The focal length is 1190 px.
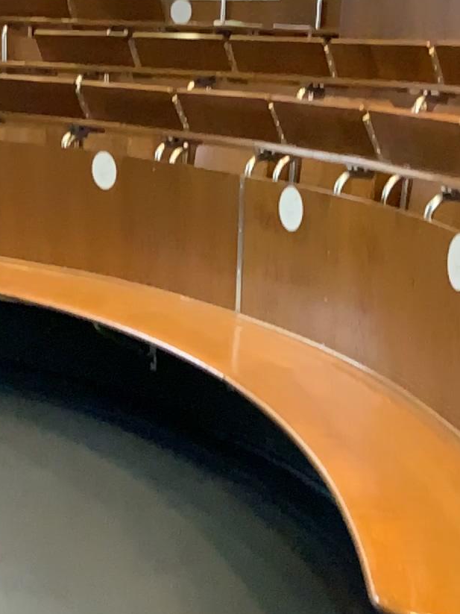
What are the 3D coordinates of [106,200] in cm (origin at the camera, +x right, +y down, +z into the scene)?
(-50, -43, 497)

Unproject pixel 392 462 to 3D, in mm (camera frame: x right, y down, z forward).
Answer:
(408, 391, 2962)

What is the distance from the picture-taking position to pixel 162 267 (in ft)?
15.1

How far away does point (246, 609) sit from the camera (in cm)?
321

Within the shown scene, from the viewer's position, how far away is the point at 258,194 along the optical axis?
4203 mm

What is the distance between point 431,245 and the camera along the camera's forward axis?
10.7ft

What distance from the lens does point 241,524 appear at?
12.5ft

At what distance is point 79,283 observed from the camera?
4.67 meters

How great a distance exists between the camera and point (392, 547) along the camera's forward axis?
2.45 metres

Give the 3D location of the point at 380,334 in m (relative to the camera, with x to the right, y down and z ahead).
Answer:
(0.45, 0.08, 3.53)

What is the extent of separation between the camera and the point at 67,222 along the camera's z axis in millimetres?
5053

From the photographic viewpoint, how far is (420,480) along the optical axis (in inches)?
113
